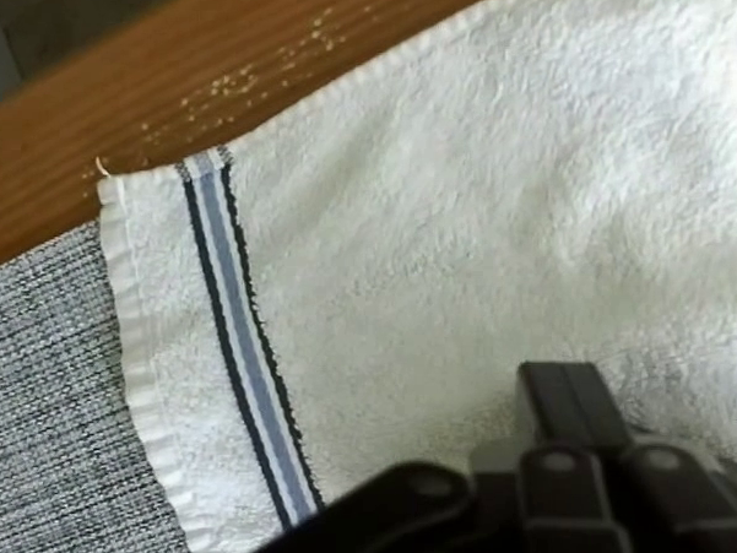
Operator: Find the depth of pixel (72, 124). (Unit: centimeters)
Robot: About 31.0 centimeters from the camera.
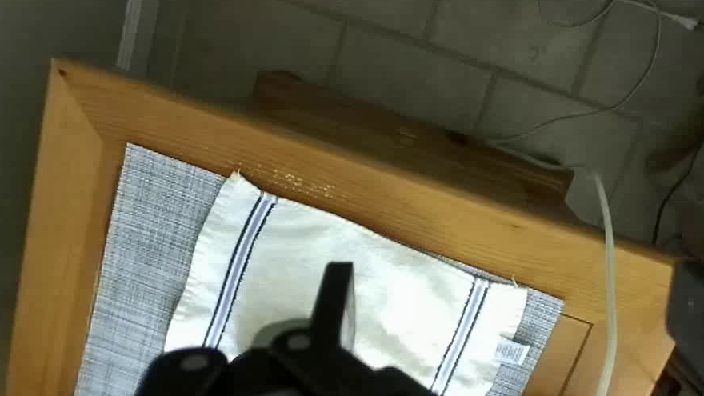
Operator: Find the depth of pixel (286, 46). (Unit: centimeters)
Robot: About 120.0 centimeters from the camera.
